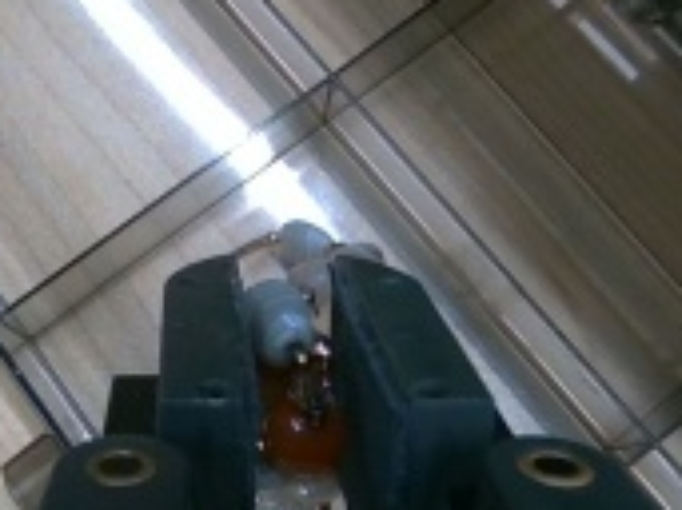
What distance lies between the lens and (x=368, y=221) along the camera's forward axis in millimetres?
153

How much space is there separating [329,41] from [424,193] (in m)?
0.03

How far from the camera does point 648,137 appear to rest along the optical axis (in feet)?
0.53

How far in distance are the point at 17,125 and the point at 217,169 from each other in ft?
0.12

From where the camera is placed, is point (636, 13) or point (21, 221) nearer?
point (636, 13)

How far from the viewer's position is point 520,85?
162 mm

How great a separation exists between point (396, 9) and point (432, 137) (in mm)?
26

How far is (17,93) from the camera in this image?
15.3cm

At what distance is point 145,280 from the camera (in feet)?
0.48

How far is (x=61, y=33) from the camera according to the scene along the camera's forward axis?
15.8 centimetres

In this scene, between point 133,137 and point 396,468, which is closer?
point 396,468

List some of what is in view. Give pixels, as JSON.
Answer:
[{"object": "small glass bulb", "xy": [297, 416]}]

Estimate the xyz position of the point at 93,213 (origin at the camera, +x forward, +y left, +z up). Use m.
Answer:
(0.148, 0.044, 0.007)

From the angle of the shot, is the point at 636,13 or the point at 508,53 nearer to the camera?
the point at 636,13

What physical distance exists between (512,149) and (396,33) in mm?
30

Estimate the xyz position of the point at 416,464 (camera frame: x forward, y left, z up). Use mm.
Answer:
(75, -6, -18)

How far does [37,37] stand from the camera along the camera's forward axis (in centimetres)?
15.7

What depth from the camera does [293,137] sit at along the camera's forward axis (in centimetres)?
15.6
